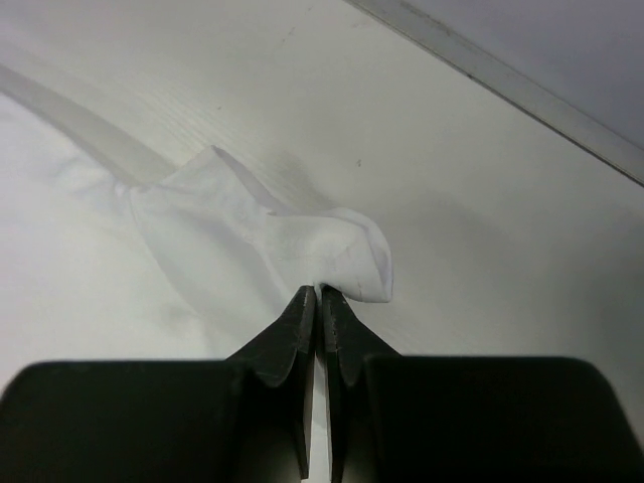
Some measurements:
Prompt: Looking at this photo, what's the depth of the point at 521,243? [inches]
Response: Roughly 9.7 in.

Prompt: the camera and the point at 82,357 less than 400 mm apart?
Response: yep

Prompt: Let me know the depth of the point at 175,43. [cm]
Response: I'd say 26.9 cm.

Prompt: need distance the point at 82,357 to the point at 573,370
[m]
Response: That's roughly 0.269 m.

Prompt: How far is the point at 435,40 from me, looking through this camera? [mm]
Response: Approximately 272 mm.

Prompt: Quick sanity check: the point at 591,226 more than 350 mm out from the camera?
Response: nope

